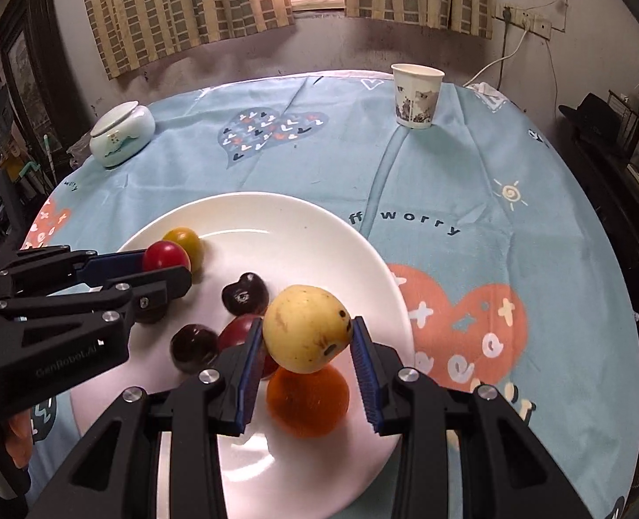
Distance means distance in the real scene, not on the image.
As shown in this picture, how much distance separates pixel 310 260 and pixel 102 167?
0.485 m

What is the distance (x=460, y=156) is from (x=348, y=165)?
0.140m

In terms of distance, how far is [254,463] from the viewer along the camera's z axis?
0.128 meters

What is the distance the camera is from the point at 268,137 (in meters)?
0.334

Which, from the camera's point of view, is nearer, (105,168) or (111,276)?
(111,276)

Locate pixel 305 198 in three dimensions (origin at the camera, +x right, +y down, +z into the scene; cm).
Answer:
(-1.4, -5.9, 25.7)

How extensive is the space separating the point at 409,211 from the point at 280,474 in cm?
23.1

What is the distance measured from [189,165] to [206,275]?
7.89 inches

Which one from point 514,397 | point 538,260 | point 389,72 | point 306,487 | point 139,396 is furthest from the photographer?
point 389,72

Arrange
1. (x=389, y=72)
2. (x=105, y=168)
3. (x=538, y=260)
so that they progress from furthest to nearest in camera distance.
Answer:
(x=389, y=72)
(x=105, y=168)
(x=538, y=260)

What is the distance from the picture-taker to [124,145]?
342 mm

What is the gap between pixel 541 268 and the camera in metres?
0.178

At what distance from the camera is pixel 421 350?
0.542 ft

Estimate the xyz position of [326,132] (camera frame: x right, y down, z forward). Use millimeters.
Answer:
(11, -166, 327)

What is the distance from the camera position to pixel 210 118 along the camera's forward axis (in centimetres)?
39.9

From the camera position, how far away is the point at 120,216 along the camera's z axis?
276mm

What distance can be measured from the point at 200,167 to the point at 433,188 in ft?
0.927

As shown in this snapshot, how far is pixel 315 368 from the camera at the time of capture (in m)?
0.104

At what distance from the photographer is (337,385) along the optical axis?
12.3cm

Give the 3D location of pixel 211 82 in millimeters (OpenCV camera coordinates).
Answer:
(-445, -743, 890)

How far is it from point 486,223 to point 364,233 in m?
0.117

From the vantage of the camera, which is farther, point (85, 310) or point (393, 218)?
point (393, 218)

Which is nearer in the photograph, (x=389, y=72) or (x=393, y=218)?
(x=393, y=218)
